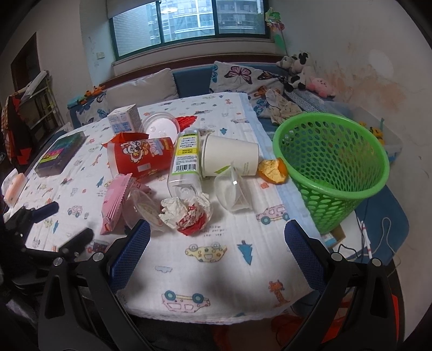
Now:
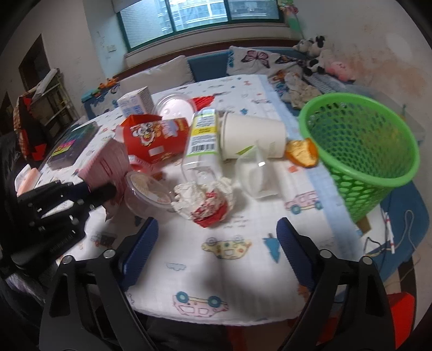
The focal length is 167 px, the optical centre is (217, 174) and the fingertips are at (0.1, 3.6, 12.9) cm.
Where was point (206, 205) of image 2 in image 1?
[188, 216]
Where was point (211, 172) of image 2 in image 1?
[192, 189]
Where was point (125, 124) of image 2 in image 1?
[115, 141]
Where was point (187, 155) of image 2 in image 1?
[172, 173]
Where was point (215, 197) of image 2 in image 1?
[195, 210]
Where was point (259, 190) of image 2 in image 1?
[233, 204]
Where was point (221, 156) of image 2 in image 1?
[201, 174]
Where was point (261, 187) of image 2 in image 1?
[234, 202]
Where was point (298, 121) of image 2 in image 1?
[272, 141]
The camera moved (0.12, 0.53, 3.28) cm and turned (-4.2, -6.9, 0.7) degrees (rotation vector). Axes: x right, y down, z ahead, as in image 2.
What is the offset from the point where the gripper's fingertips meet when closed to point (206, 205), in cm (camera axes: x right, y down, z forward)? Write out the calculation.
Same point in image 1: (188, 216)
Lens distortion: small
Corrected for the turn = (188, 216) rotated by (4.2, 6.9, -0.7) degrees = (209, 203)
Parallax in x = 209 - 206 = 3 px, too small to triangulate
Estimated depth ≈ 15.1 cm
Right of the camera = (x - centre x) * depth / focal length = (206 - 217) * 15.1 / 167 = -1.0 cm
Down from the camera = (y - centre y) * depth / focal length = (205 - 174) * 15.1 / 167 = 2.8 cm
Offset = (right, down, depth) - fingertips = (-1.0, 2.8, 15.1) - (0.1, 3.6, 12.9) = (-1.1, -0.8, 2.2) cm
If I closed now, would that point be between the fingertips? no
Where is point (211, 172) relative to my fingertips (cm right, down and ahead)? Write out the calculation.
Same point in image 1: (192, 189)
Lens distortion: small
Corrected for the turn = (192, 189) rotated by (4.2, 6.9, -0.7) degrees = (212, 177)
Parallax in y = 177 - 172 = 5 px, too small to triangulate
Estimated depth ≈ 17.4 cm
Right of the camera = (x - centre x) * depth / focal length = (211 - 217) * 17.4 / 167 = -0.6 cm
Down from the camera = (y - centre y) * depth / focal length = (172 - 174) * 17.4 / 167 = -0.2 cm
Offset = (right, down, depth) - fingertips = (-0.6, -0.2, 17.4) - (0.1, 3.6, 12.9) = (-0.7, -3.8, 4.5) cm
If I closed now, would that point be between the fingertips? no
